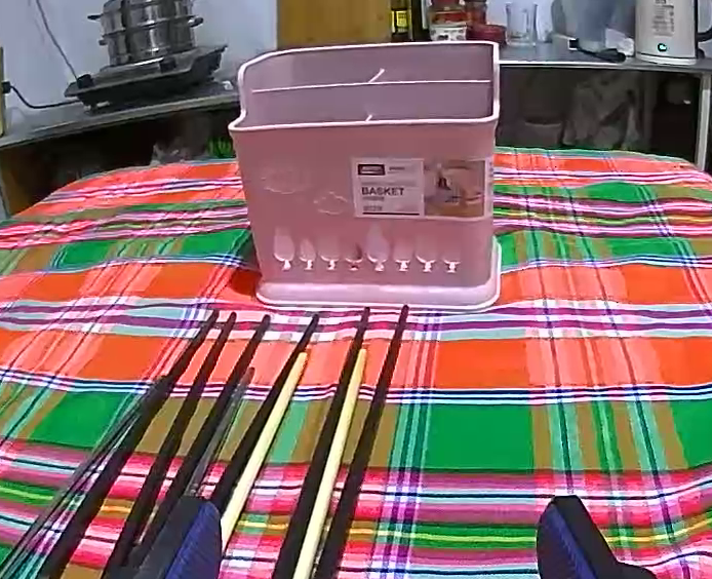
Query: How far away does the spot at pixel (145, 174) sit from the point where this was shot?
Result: About 71 cm from the camera.
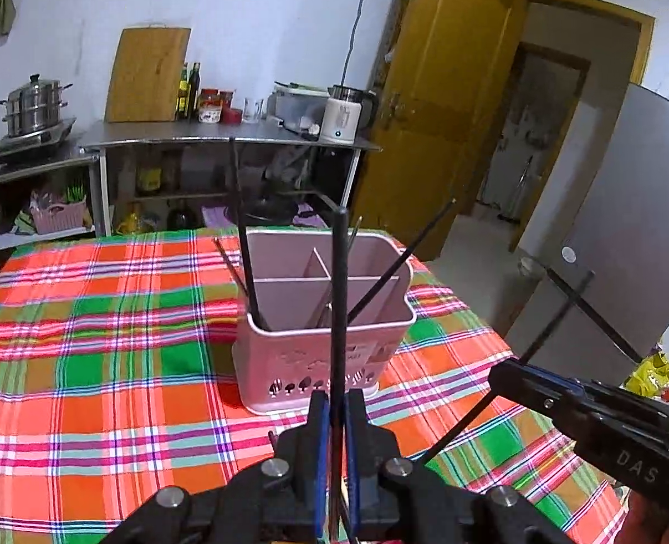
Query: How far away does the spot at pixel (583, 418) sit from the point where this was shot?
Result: About 10 cm from the camera.
